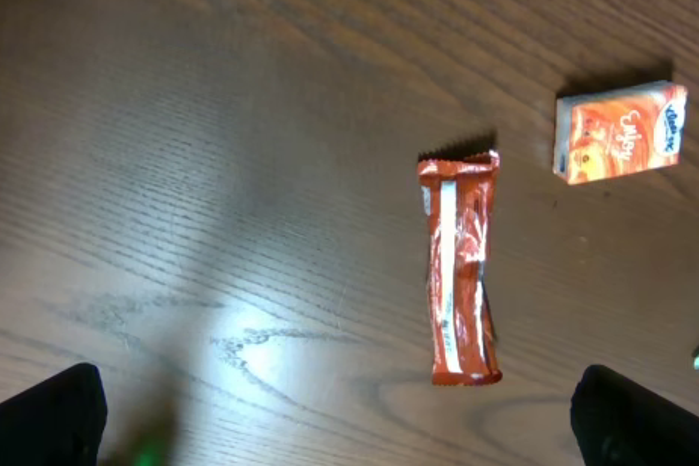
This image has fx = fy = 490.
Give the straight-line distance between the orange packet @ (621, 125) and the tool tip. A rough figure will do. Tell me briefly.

I estimate 28 cm.

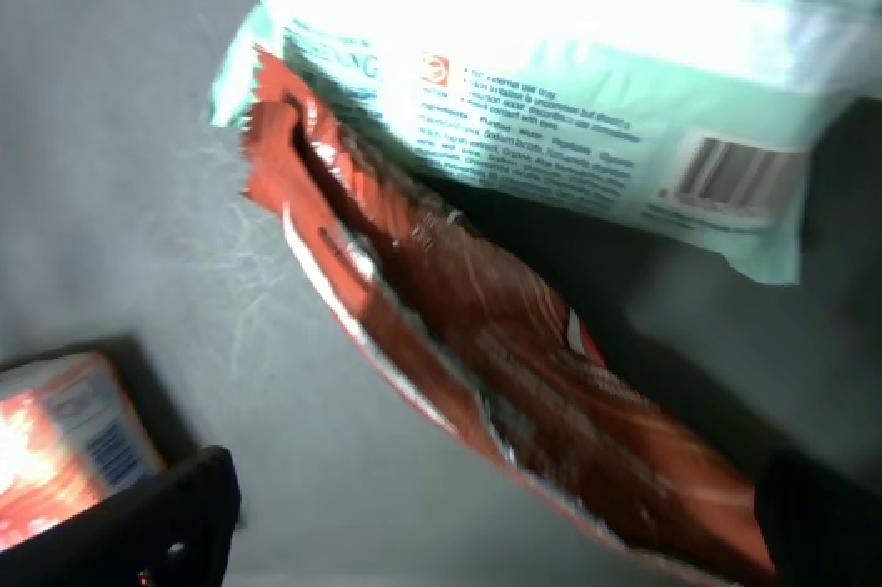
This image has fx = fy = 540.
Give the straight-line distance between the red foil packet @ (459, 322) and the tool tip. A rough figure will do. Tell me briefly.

I estimate 3 cm.

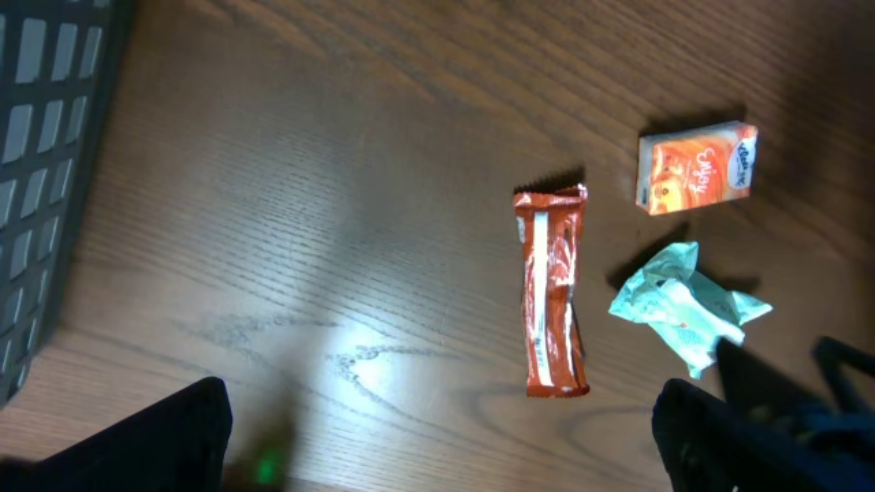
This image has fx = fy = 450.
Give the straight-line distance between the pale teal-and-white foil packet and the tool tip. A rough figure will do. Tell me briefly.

I estimate 28 cm.

